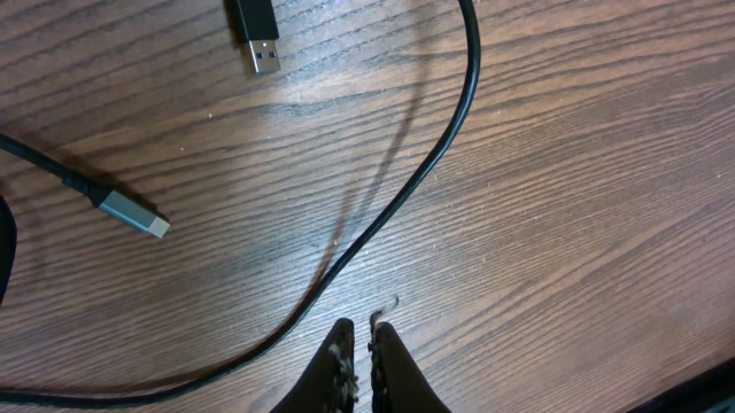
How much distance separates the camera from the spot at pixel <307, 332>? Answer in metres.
0.218 m.
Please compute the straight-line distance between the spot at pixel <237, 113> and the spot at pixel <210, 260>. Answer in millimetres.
75 mm.
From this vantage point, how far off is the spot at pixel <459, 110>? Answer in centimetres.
17.7 cm.
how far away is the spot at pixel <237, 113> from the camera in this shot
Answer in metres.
0.165 m.
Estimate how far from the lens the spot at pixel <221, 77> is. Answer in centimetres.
15.8 cm.
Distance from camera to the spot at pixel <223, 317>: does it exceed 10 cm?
Yes.
